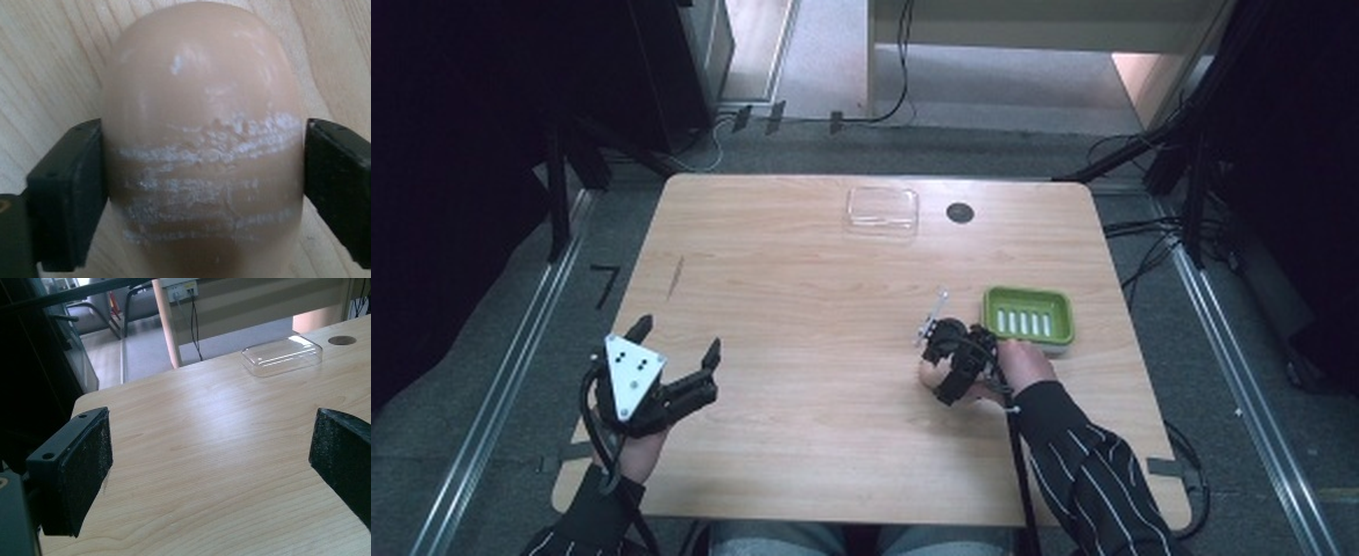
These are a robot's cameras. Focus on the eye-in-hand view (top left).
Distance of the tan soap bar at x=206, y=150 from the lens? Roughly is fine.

Approximately 0.07 meters.

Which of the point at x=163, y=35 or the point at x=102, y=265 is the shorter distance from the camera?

The point at x=163, y=35.

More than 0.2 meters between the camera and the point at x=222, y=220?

No.

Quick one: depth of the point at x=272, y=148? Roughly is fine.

Approximately 0.08 meters.

